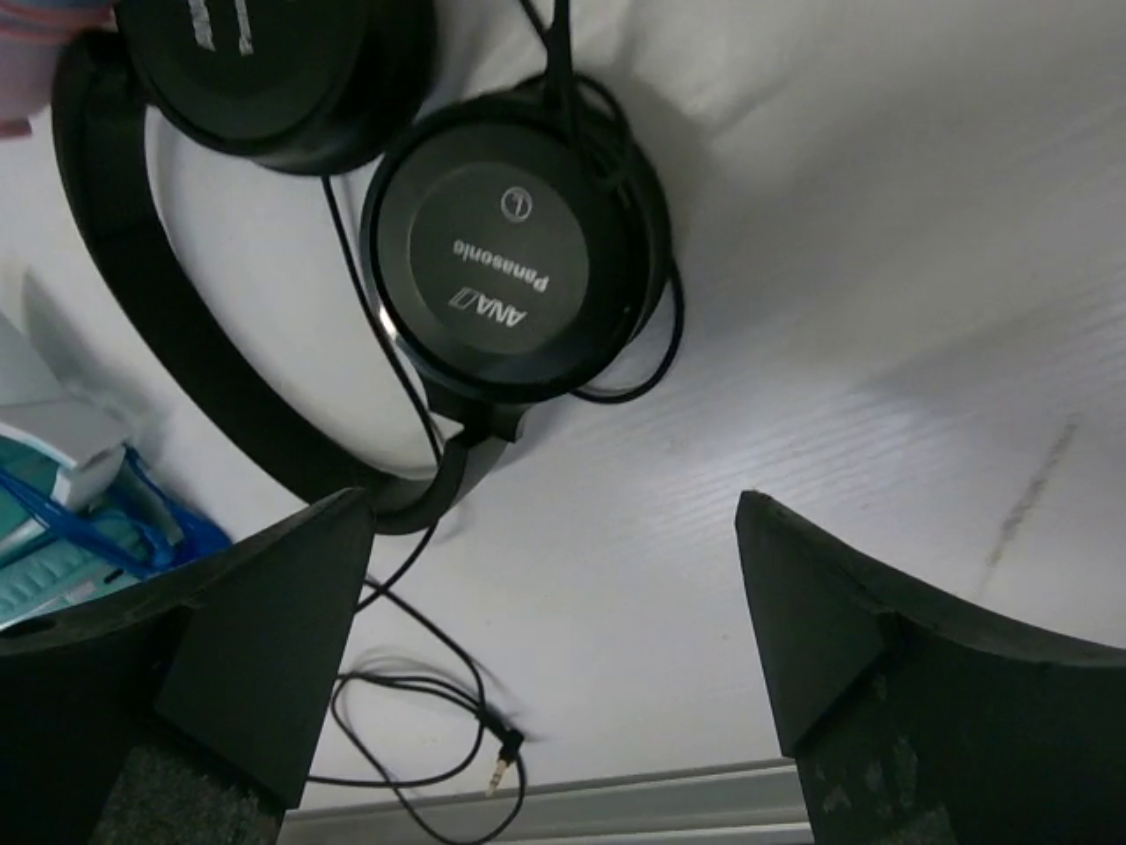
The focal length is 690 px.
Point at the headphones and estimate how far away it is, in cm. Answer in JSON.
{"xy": [518, 233], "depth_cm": 14.5}
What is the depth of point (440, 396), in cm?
17.7
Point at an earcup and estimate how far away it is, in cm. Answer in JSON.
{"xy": [299, 87], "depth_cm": 14.9}
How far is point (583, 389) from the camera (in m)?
0.199
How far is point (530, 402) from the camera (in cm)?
16.4
